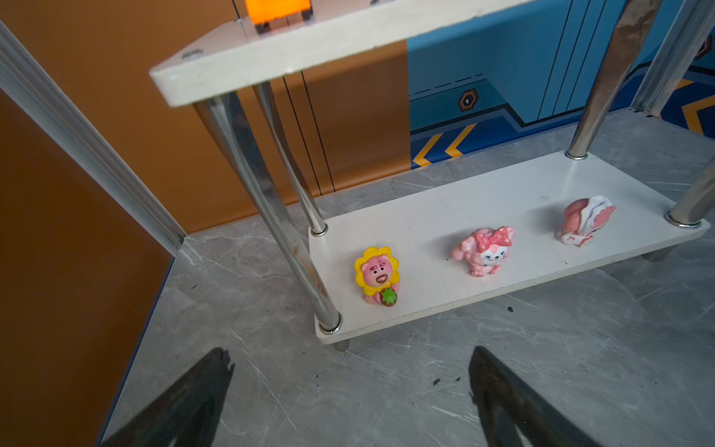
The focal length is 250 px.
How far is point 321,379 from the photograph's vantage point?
1.105ft

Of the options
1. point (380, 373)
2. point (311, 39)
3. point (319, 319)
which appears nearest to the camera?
point (311, 39)

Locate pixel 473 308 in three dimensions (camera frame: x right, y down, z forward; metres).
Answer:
(0.179, 0.120, 0.359)

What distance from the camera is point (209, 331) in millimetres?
421

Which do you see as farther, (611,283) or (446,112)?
(446,112)

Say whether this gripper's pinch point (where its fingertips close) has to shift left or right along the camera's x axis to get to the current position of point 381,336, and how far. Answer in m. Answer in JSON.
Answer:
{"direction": "right", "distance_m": 0.048}

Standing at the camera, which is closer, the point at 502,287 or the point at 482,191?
the point at 502,287

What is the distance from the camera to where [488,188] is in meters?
0.42

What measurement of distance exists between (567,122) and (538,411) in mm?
805

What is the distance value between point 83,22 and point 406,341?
0.64 m

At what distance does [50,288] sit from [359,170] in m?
0.57

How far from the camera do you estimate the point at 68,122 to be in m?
0.43

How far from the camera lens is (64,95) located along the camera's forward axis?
1.390 feet

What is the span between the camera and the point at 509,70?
532 millimetres

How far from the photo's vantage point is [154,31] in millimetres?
394

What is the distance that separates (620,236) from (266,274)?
53.3cm

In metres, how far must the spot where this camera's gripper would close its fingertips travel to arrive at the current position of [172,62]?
0.16

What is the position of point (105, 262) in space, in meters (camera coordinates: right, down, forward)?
(-0.442, 0.074, 0.457)

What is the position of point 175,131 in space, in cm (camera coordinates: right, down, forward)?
(-33.9, -16.1, 49.2)

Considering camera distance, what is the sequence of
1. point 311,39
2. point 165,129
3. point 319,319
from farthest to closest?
point 165,129, point 319,319, point 311,39

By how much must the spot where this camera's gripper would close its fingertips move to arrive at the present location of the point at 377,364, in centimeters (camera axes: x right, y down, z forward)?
(3.9, 13.1, 24.1)

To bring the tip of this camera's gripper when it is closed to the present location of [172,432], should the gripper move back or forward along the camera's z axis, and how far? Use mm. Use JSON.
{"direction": "back", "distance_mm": 29}

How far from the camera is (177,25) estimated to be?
395 millimetres

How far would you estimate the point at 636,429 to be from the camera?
0.25 metres

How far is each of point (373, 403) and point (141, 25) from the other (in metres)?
0.61

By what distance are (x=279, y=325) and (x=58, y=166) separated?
1.466 ft

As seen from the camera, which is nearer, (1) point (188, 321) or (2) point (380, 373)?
(2) point (380, 373)
